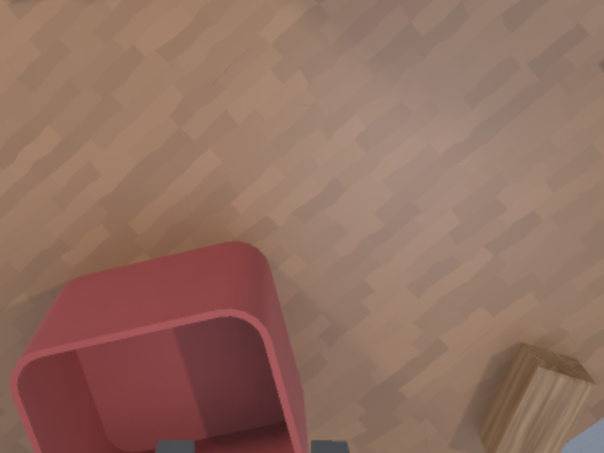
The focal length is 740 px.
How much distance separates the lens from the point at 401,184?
42.2 centimetres

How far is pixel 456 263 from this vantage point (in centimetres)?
44.1

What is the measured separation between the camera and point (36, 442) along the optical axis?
0.369 m

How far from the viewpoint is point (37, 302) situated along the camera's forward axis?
0.437 meters

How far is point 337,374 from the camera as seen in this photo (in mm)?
463

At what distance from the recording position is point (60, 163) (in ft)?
1.337

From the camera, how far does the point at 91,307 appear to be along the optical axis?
385 millimetres
